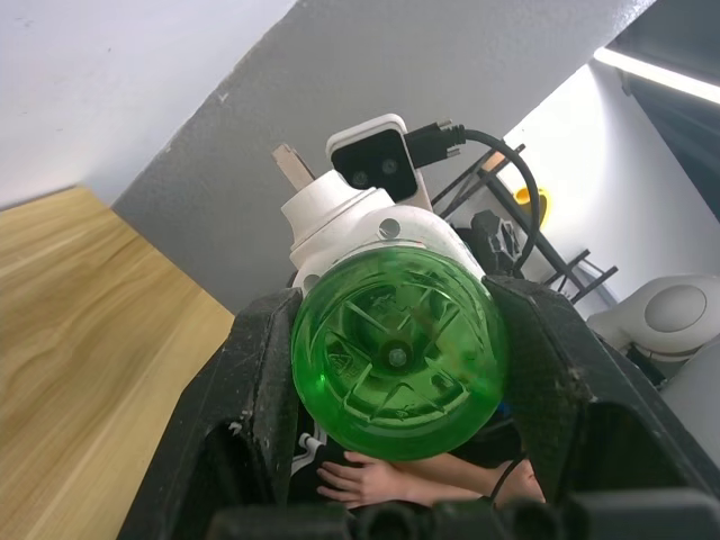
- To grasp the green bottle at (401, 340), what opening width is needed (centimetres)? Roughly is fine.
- 4 centimetres
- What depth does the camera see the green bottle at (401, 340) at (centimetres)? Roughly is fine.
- 9 centimetres
